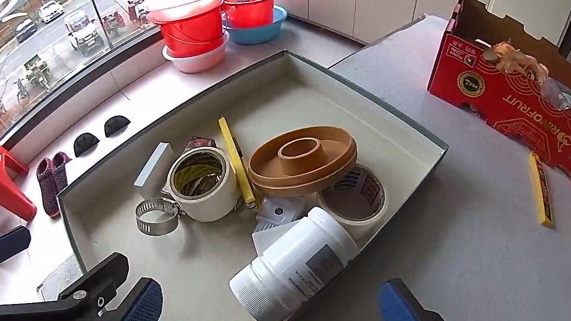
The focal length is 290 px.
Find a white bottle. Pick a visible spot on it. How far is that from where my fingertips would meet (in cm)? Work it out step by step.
Where the fingertips would meet: at (272, 280), depth ~ 12.9 cm
White bottle: at (295, 269), depth ~ 14.8 cm
Ahead = object depth - fingertip depth = 14.8 - 12.9 = 1.9 cm
Right of the fingertips ~ 1.2 cm
Down from the fingertips ~ -0.1 cm
Distance = sqrt(ahead**2 + right**2 + down**2) = sqrt(1.9**2 + 1.2**2 + (-0.1)**2) = 2.2 cm
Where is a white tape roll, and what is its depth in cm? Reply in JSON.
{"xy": [201, 180], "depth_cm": 21.6}
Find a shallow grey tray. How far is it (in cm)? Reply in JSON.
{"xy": [408, 142], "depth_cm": 24.3}
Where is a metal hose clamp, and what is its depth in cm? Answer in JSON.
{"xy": [156, 215], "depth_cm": 21.9}
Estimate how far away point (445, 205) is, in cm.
22.3
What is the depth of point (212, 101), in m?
0.28
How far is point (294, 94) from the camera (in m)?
0.30
